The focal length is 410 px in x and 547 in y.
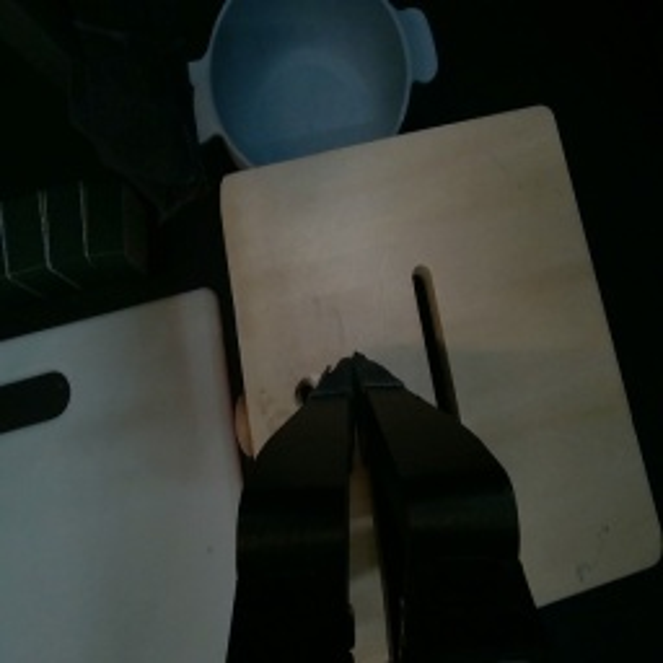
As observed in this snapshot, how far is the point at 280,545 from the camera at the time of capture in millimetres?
71

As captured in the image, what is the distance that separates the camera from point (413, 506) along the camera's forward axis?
7.2 centimetres

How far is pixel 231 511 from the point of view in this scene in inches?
7.71

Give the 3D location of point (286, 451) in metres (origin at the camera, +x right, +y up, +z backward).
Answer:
(-0.009, -0.019, -0.085)

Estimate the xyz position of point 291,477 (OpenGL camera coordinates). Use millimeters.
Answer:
(-7, -21, -78)

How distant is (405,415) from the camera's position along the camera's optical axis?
9.5cm

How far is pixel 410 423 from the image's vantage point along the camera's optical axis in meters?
0.093

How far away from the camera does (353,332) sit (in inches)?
5.66

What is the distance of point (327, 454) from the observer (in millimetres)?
84

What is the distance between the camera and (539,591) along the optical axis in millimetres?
140

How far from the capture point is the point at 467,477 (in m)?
0.075

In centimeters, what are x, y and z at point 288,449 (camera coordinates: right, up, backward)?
(-0.8, -1.8, -8.5)
